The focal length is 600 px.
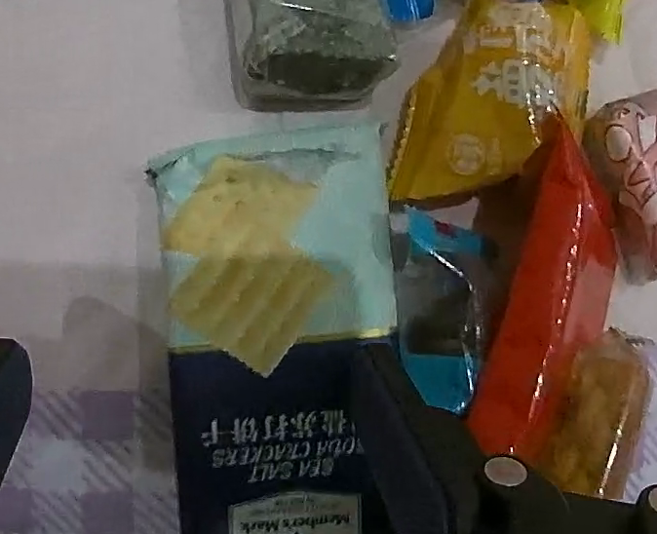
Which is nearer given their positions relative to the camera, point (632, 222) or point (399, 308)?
point (399, 308)

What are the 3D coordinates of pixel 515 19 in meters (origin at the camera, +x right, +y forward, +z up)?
(0.048, 0.134, 0.058)

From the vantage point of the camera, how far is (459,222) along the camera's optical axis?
0.149 meters

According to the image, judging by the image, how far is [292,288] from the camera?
0.135 m

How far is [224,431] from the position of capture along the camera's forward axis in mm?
129

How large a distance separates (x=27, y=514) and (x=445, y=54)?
0.530ft

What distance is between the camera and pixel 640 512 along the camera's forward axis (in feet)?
0.243

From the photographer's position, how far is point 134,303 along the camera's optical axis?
14.1 cm

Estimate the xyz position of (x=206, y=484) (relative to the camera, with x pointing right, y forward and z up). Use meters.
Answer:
(-0.025, 0.127, -0.049)

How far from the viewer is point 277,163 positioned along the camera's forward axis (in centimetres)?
13.7

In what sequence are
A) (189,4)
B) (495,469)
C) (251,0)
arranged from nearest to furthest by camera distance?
(495,469) → (251,0) → (189,4)

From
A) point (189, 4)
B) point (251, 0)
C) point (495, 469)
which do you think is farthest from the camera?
point (189, 4)

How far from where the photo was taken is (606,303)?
0.491 feet

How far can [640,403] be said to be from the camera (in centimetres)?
13.3

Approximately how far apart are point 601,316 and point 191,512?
0.364ft

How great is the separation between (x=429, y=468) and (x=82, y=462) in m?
0.092

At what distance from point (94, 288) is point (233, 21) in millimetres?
78

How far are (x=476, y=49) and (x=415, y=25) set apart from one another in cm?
3.4

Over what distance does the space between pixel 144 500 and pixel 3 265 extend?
7.0cm

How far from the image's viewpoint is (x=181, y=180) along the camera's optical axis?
0.133 m

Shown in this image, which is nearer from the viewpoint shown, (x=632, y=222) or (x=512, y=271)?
(x=512, y=271)

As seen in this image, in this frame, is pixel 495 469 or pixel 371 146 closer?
pixel 495 469

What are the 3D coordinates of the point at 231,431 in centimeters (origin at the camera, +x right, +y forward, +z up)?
(-2.0, 13.0, -3.7)
